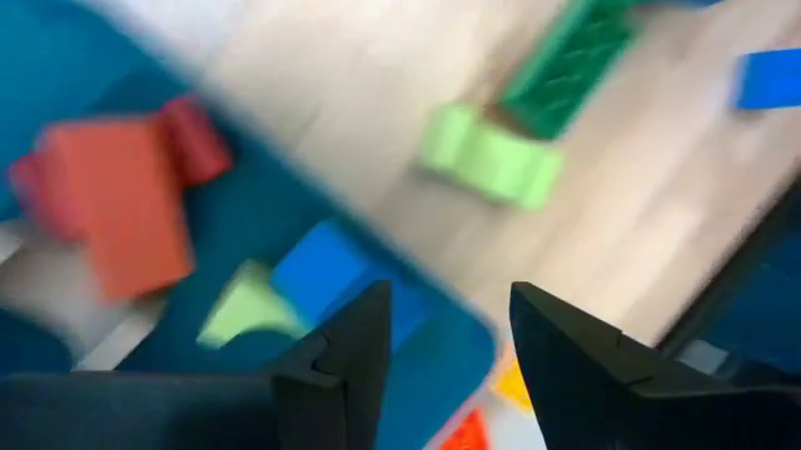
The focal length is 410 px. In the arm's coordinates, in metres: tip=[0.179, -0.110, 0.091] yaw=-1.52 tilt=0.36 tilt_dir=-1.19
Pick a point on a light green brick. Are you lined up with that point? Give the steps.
Light green brick: pixel (492, 158)
Going straight down, the gripper lands at: (359, 225)
Offset right in the image ≈ 0.063 m
Offset up in the image ≈ 0.033 m
Image right, in the arm's axes = (cos(yaw), sin(yaw)) = (cos(-1.52), sin(-1.52)) = (0.051, -0.999)
Image up, in the arm's axes = (-sin(yaw), cos(yaw)) = (0.999, 0.051)
Move = offset right × image right + offset up × image up = 0.063 × (0.051, -0.999) + 0.033 × (0.999, 0.051) = (0.036, -0.061) m
New position = tip + move = (0.179, -0.110) + (0.036, -0.061) = (0.215, -0.171) m
Distance to move = √(0.036² + (-0.061)²) = 0.071 m
Lined up (within 0.02 m)? 0.071 ≥ 0.02, so no
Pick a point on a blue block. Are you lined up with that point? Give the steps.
Blue block: pixel (318, 270)
Going straight down, the gripper lands at: (359, 225)
Offset right in the image ≈ -0.026 m
Offset up in the image ≈ -0.003 m
Image right, in the arm's axes = (cos(yaw), sin(yaw)) = (cos(-1.52), sin(-1.52)) = (0.051, -0.999)
Image up, in the arm's axes = (-sin(yaw), cos(yaw)) = (0.999, 0.051)
Move = offset right × image right + offset up × image up = -0.026 × (0.051, -0.999) + (-0.003) × (0.999, 0.051) = (-0.004, 0.026) m
New position = tip + move = (0.179, -0.110) + (-0.004, 0.026) = (0.175, -0.084) m
Distance to move = √((-0.004)² + 0.026²) = 0.026 m
Lined up (within 0.02 m)? 0.026 ≥ 0.02, so no
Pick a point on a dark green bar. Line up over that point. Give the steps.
Dark green bar: pixel (570, 63)
Going straight down, the gripper lands at: (359, 225)
Offset right in the image ≈ 0.096 m
Offset up in the image ≈ 0.076 m
Image right, in the arm's axes = (cos(yaw), sin(yaw)) = (cos(-1.52), sin(-1.52)) = (0.051, -0.999)
Image up, in the arm's axes = (-sin(yaw), cos(yaw)) = (0.999, 0.051)
Move = offset right × image right + offset up × image up = 0.096 × (0.051, -0.999) + 0.076 × (0.999, 0.051) = (0.081, -0.092) m
New position = tip + move = (0.179, -0.110) + (0.081, -0.092) = (0.260, -0.202) m
Distance to move = √(0.081² + (-0.092)²) = 0.123 m
Lined up before the move (within 0.02 m)? 0.123 ≥ 0.02, so no
